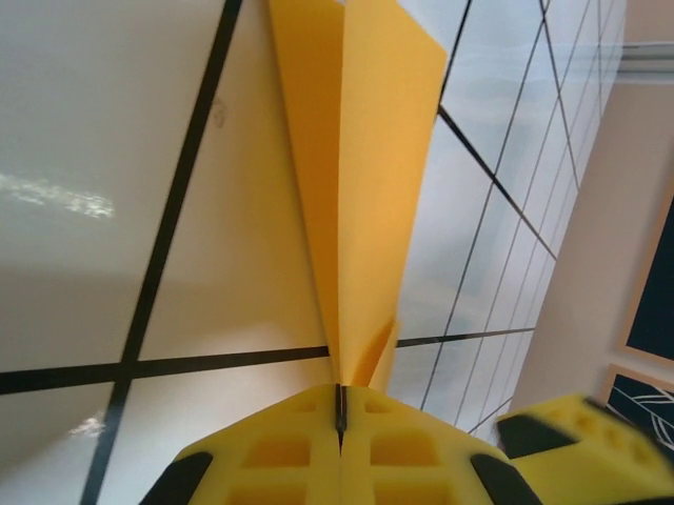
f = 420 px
> At what distance from the camera does the table located at <95, 159> appear? [centimeters]
6.9 centimetres
> whats closer to the camera the surface at <238, 162> or the orange paper located at <358, 179>
The surface at <238, 162>
> Camera-to-surface at <370, 350> range? [centimeters]
16.3 centimetres
> Estimate the real-world distance between the table located at <95, 159> and the orange paper located at <358, 179>. [centimeters]
7.1 centimetres
